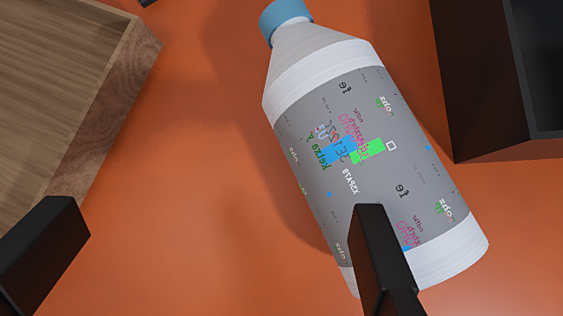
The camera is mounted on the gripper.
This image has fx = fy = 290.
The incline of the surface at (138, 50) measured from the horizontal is 90°.
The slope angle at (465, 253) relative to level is 22°.
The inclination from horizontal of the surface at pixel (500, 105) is 90°.
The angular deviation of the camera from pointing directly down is 12°.
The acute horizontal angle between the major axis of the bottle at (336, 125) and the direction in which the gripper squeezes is 64°.
